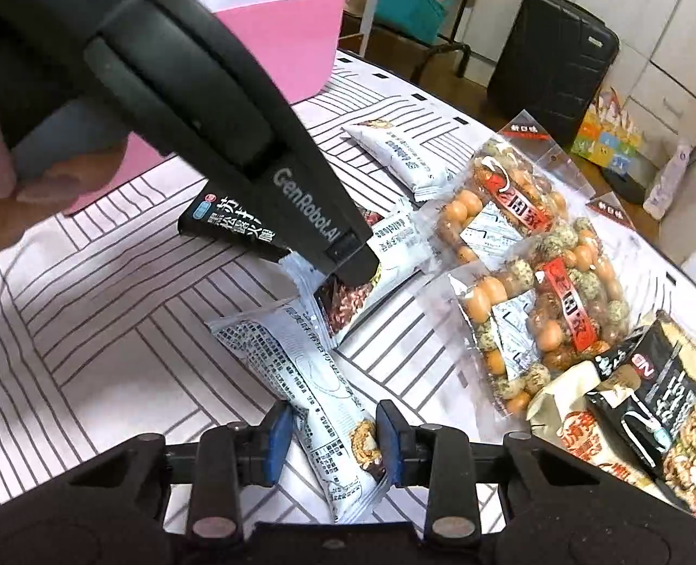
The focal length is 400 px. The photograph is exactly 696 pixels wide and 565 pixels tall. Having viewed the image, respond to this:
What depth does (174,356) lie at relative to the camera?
19.4 centimetres

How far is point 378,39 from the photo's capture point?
1.298m

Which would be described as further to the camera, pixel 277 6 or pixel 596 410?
pixel 277 6

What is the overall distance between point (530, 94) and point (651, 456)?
1454 mm

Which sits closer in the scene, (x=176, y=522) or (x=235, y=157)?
(x=235, y=157)

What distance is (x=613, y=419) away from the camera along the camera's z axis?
0.525ft

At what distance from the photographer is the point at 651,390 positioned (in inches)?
6.49

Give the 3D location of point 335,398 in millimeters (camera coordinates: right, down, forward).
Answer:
(-4, 41, 139)

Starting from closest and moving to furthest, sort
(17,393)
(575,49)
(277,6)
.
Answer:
(17,393) < (277,6) < (575,49)

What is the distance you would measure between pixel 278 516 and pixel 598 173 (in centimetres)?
165.0

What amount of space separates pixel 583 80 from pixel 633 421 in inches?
55.09

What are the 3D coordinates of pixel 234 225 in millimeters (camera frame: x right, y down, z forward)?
(-67, -35, 234)

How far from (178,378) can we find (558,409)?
19.1 centimetres

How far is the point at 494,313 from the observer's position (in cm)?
19.9

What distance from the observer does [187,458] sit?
0.277 ft

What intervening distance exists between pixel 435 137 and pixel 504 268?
0.647 feet

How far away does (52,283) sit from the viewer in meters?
0.205

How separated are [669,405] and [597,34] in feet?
4.442

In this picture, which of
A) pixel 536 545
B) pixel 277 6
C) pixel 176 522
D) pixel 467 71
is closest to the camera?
pixel 536 545

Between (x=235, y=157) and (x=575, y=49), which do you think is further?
(x=575, y=49)

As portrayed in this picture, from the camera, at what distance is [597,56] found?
1.006 meters

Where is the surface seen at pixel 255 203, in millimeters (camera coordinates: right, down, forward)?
(-19, -16, 80)

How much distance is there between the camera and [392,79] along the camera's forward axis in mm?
448
